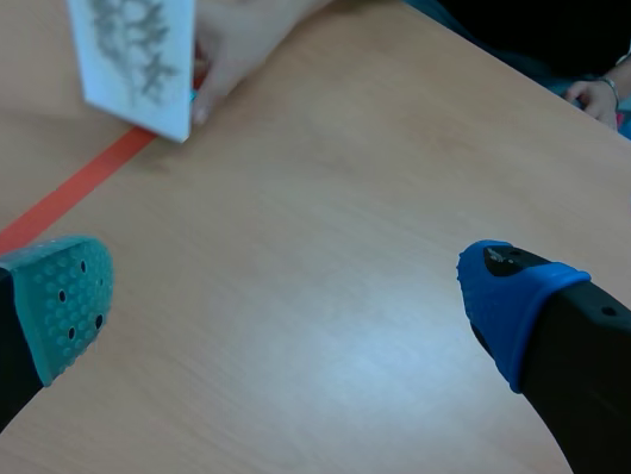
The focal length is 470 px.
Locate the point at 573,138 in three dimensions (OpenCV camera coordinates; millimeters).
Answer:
(311, -119, 551)

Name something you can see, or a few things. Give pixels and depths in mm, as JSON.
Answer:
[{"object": "card", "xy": [135, 39], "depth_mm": 312}]

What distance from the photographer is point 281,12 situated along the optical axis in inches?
16.65

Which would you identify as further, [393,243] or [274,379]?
[393,243]

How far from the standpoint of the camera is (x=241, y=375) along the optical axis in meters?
0.320

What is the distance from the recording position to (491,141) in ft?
1.669

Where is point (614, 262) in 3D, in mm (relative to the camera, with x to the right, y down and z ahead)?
(307, 26, 463)

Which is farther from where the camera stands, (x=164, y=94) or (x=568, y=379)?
(x=164, y=94)

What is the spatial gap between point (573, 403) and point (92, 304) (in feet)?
0.345

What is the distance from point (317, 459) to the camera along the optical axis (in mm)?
304

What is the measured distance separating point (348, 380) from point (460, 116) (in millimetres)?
331

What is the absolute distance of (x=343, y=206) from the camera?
0.413 meters

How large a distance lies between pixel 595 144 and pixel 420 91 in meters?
0.234

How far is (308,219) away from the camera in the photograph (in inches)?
15.65

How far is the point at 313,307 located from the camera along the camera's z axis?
358 mm

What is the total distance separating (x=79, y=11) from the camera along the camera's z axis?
1.014 ft

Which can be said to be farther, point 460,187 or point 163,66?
point 460,187

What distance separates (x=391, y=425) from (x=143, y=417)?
16.7 centimetres
